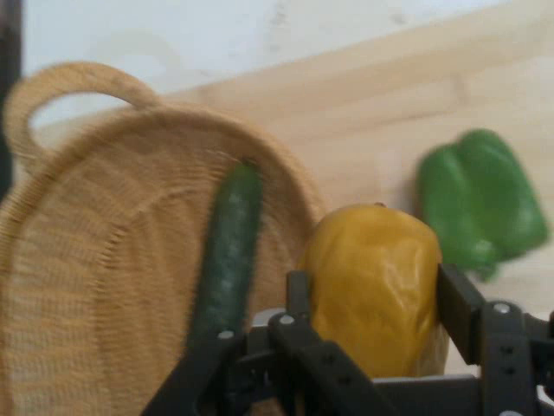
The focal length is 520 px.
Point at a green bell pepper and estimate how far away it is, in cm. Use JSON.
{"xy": [478, 199], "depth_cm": 29.3}
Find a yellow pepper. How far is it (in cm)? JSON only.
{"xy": [370, 260], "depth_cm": 17.0}
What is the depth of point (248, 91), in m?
0.42
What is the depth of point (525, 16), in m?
0.36
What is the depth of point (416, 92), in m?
0.38
